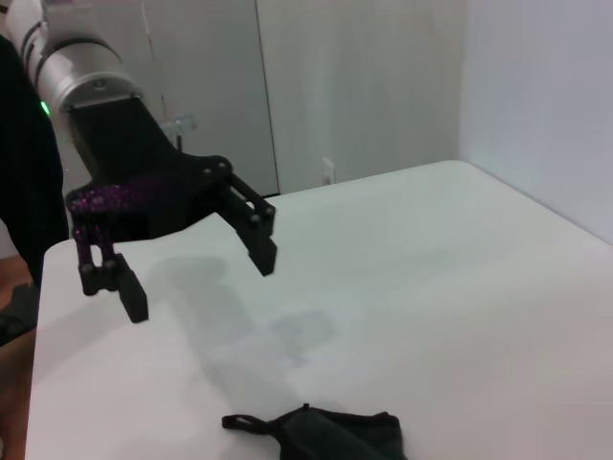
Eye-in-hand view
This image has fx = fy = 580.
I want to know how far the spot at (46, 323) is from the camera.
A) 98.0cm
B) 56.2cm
B
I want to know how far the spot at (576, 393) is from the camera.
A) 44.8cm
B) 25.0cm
A
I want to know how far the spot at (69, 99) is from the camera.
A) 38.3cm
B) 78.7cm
A
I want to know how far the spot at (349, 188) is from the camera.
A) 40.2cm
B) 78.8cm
B
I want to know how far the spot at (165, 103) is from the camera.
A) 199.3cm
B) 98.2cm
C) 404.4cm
A
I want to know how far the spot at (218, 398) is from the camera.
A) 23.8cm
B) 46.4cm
B
